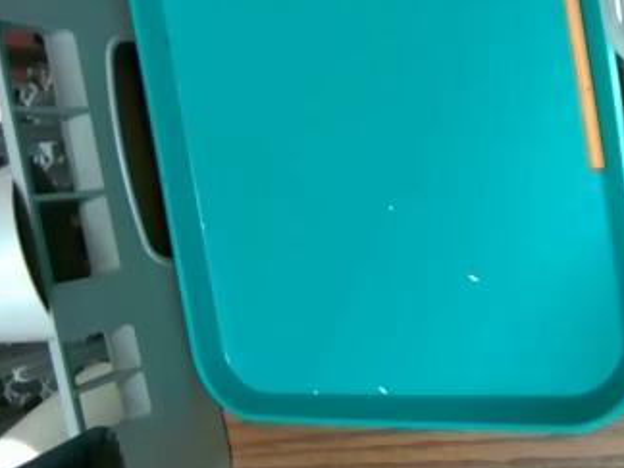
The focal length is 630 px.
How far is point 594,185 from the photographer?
286 mm

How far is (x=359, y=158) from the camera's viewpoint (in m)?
0.37

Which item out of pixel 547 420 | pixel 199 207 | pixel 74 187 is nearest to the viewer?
pixel 547 420

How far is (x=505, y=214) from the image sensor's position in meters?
0.32

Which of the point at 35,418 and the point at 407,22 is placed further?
the point at 35,418

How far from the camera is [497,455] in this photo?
1.109 ft

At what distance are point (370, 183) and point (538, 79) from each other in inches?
4.43

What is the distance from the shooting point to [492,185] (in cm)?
31.8

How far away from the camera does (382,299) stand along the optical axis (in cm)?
36.9

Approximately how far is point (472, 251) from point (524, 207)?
0.126 feet

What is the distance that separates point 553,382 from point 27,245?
301mm

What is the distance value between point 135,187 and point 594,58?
0.977 ft

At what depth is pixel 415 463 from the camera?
0.37m

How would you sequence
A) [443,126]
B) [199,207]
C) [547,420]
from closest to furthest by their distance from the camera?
[547,420], [443,126], [199,207]

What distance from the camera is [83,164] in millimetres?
420

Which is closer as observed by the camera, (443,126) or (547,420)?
(547,420)

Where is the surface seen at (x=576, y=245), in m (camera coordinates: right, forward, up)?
(0.132, 0.294, -0.006)

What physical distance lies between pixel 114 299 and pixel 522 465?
0.27 m

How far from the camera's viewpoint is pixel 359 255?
1.230 ft

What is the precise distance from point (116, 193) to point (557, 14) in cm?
28.9

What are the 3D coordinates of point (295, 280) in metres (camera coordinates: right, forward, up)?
(-0.008, 0.406, -0.029)

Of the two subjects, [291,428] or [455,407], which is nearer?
[455,407]

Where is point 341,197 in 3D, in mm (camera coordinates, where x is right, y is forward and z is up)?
(19, 377, 22)
